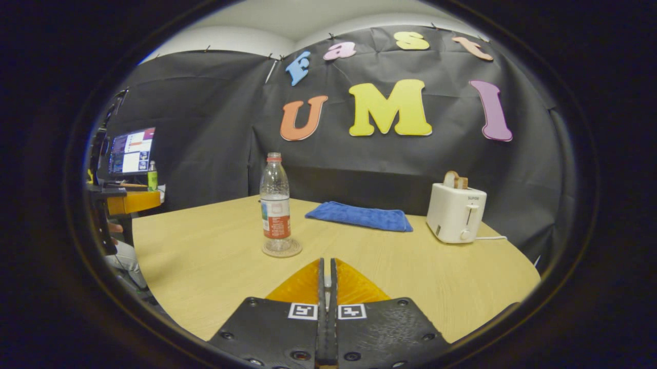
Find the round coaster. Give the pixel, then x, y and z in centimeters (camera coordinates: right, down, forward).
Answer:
(281, 248), at (-10.6, 14.6, 31.7)

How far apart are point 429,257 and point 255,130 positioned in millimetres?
1246

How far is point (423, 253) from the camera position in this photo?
1.022ft

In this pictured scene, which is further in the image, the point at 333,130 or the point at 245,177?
the point at 245,177

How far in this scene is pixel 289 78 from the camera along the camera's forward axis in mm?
899

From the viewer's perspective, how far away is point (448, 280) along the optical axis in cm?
19.3

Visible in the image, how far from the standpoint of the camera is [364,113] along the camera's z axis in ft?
2.134

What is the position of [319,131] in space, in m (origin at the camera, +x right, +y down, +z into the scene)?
(-0.061, -0.329, 0.782)

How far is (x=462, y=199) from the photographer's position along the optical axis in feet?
0.996

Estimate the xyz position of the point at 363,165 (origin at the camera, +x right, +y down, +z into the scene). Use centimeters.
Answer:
(13.5, -11.3, 67.3)

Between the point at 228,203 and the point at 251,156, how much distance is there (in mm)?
515

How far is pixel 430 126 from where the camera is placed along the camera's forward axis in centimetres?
49.9

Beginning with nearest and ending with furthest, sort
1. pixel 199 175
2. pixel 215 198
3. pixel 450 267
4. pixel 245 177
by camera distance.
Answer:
pixel 450 267
pixel 199 175
pixel 215 198
pixel 245 177

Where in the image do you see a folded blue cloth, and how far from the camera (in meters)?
[359, 216], 0.537 meters

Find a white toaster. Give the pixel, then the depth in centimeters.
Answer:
[456, 212], 31.7 centimeters

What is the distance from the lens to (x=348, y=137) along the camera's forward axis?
0.702m

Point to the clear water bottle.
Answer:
(275, 202)

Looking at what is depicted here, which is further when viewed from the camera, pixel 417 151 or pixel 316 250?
pixel 417 151

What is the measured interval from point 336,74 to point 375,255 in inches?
38.98

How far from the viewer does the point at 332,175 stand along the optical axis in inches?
29.45

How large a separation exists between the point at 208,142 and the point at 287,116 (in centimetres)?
59.1
